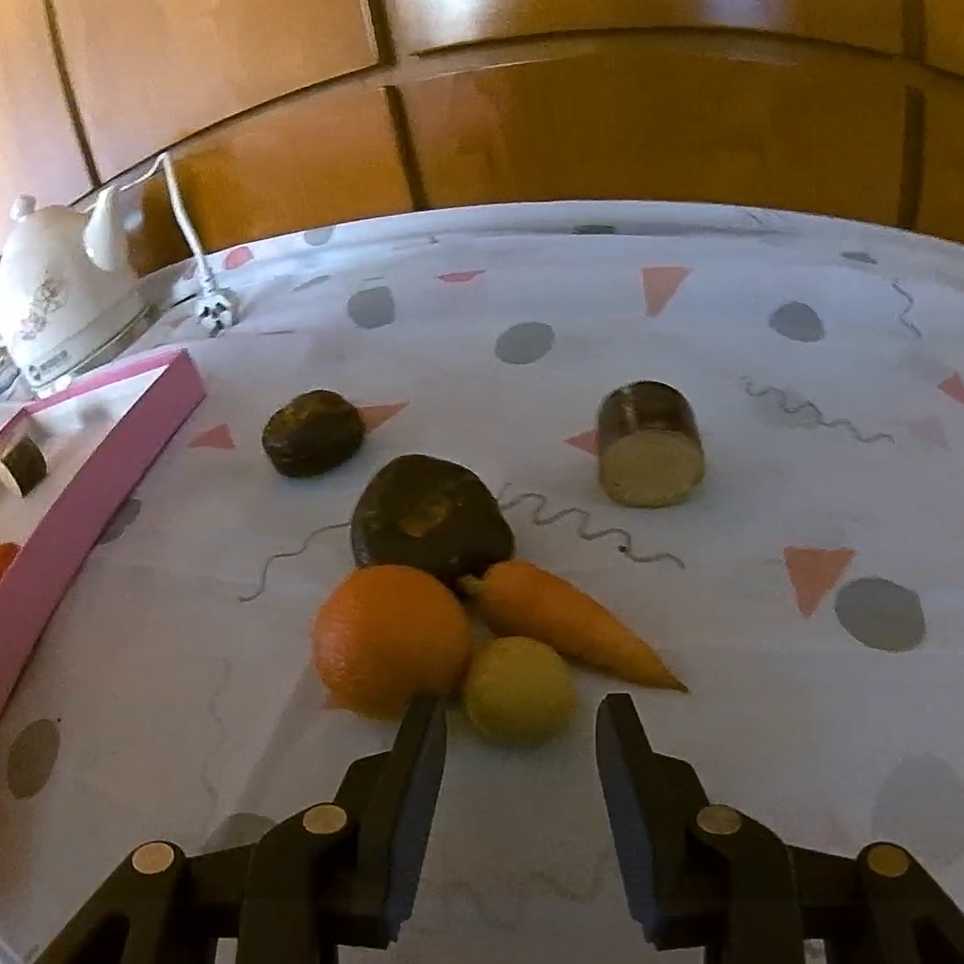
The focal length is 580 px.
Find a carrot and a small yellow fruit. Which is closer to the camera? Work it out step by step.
Carrot: at (579, 627), depth: about 14.6 cm
Small yellow fruit: at (517, 688), depth: about 12.5 cm
Compare the depths: 12.5 < 14.6
Answer: small yellow fruit
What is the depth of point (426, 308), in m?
0.294
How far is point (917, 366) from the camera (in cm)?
22.4
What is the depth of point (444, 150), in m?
0.368
